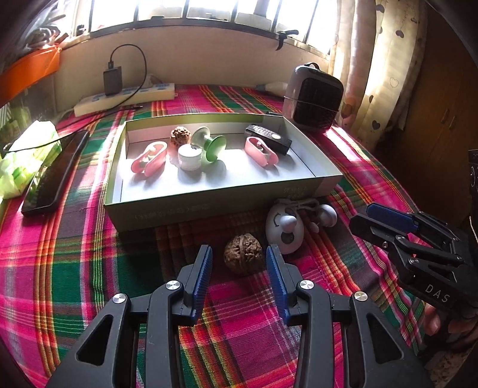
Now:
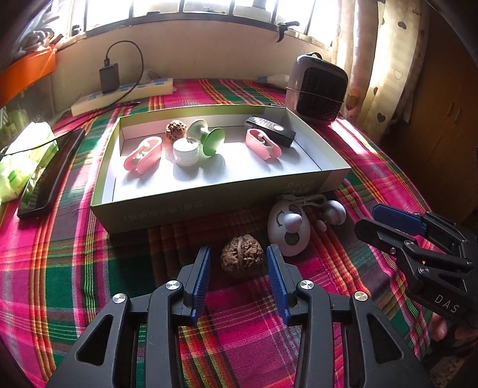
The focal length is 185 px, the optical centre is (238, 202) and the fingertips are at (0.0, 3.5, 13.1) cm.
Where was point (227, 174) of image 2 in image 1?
[228, 179]
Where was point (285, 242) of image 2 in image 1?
[281, 241]
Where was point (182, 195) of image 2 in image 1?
[186, 198]
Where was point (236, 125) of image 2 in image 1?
[236, 132]
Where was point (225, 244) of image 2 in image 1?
[228, 242]
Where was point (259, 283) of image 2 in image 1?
[258, 278]
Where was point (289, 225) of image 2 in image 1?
[284, 226]
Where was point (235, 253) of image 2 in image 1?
[238, 249]
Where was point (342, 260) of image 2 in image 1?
[333, 259]
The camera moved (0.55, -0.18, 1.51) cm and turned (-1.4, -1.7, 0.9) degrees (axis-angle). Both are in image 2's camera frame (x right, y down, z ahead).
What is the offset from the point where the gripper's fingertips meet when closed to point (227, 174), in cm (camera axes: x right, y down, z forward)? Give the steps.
In image 1: (228, 179)
Lens distortion: small
Without the rotation = (228, 179) rotated by (1.4, 1.7, -0.9) degrees = (233, 175)
Parallax in x = 233 - 227 = 6 px, too small to triangulate
Depth: about 18.5 cm
Right of the camera = (x - centre x) * depth / focal length = (227 - 238) * 18.5 / 185 = -1.1 cm
Down from the camera = (y - centre y) * depth / focal length = (174 - 202) * 18.5 / 185 = -2.8 cm
From the fingertips = (right, down, depth) - fingertips = (-1.1, -2.8, 18.5) - (0.0, 3.5, 13.1) = (-1.1, -6.3, 5.4) cm
If I closed now, would that point be between the fingertips? no
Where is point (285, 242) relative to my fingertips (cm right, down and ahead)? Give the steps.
In image 1: (281, 241)
Lens distortion: small
Without the rotation = (281, 241) rotated by (1.4, 1.7, -0.9) degrees = (287, 236)
Parallax in y = 236 - 242 = -6 px, too small to triangulate
Depth: about 12.8 cm
Right of the camera = (x - centre x) * depth / focal length = (285 - 238) * 12.8 / 185 = 3.3 cm
Down from the camera = (y - centre y) * depth / focal length = (242 - 202) * 12.8 / 185 = 2.8 cm
From the fingertips = (right, down, depth) - fingertips = (3.3, 2.8, 12.8) - (0.0, 3.5, 13.1) = (3.3, -0.7, -0.3) cm
If I closed now, would that point be between the fingertips? maybe
